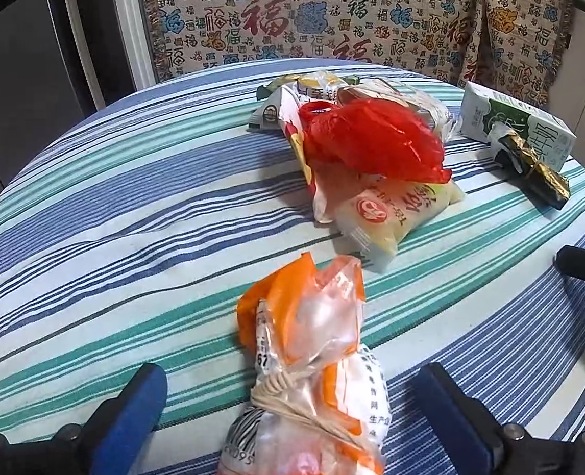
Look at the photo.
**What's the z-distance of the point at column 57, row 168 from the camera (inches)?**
9.1

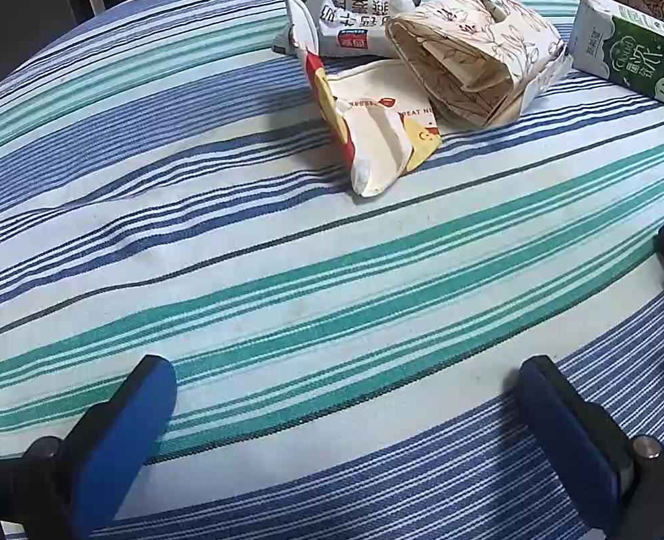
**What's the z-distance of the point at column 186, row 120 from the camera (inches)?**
7.1

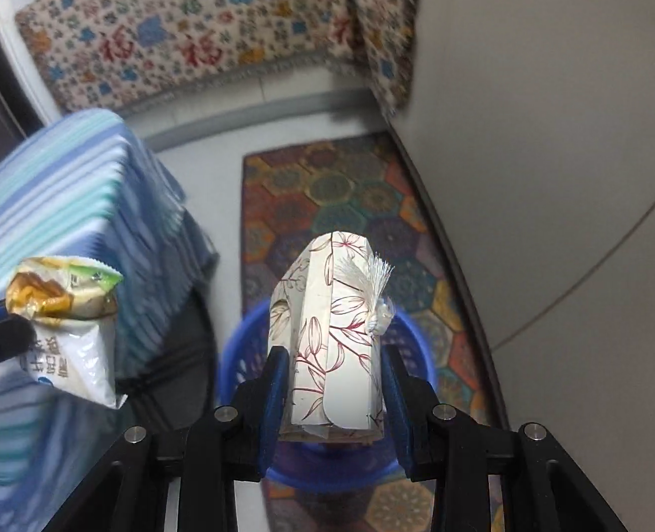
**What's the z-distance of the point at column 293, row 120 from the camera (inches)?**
39.5

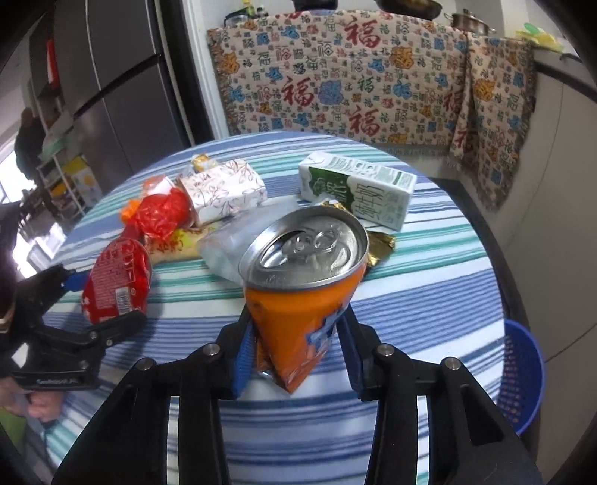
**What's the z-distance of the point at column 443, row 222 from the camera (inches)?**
8.7

